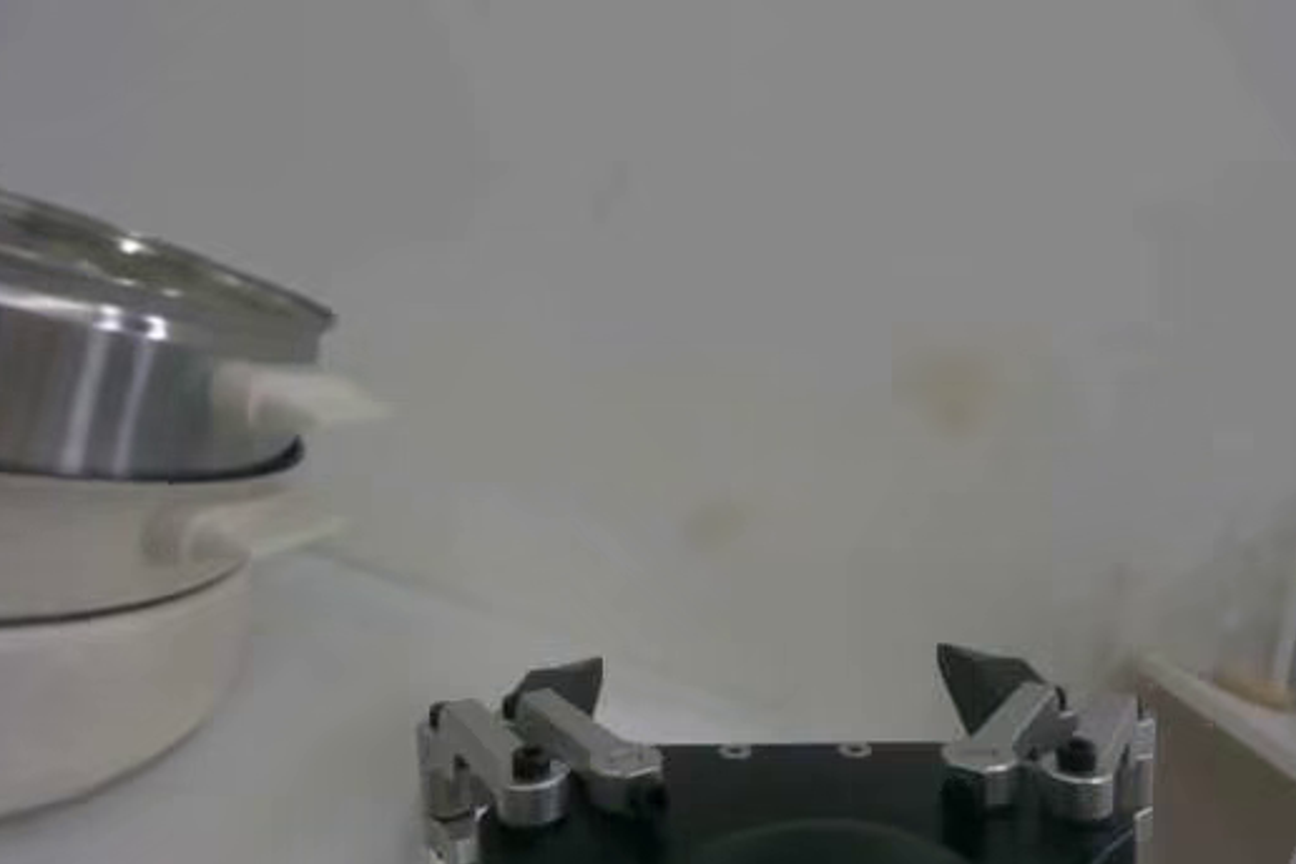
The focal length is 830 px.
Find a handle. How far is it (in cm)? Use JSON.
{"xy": [282, 400], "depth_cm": 33.4}
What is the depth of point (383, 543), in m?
0.692
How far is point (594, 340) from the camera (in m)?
0.690
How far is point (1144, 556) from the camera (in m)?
0.749
